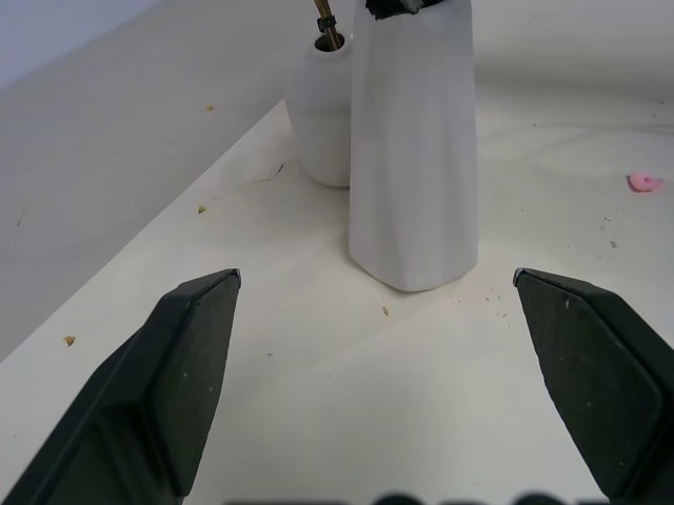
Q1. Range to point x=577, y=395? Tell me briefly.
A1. Maybe 3.1 inches.

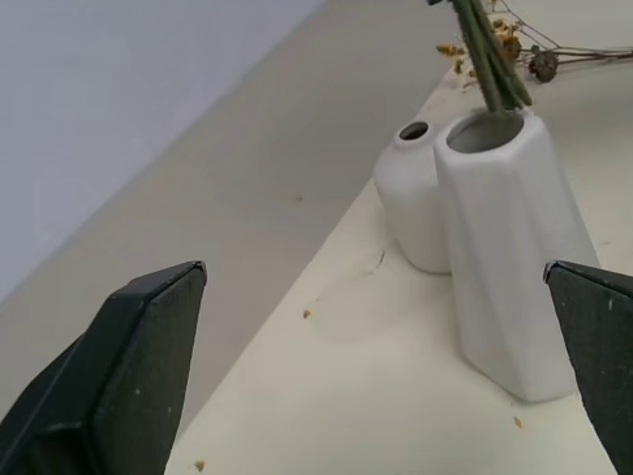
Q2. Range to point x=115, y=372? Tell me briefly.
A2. Maybe 2.6 inches.

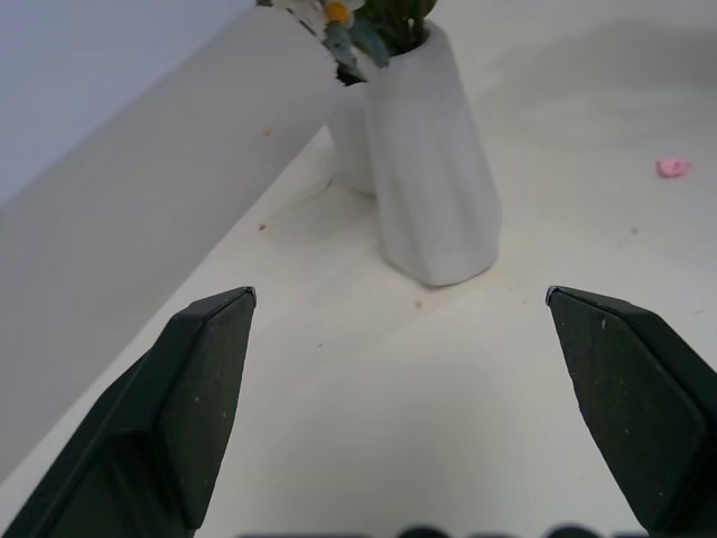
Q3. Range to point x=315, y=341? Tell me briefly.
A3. Maybe 10.7 inches.

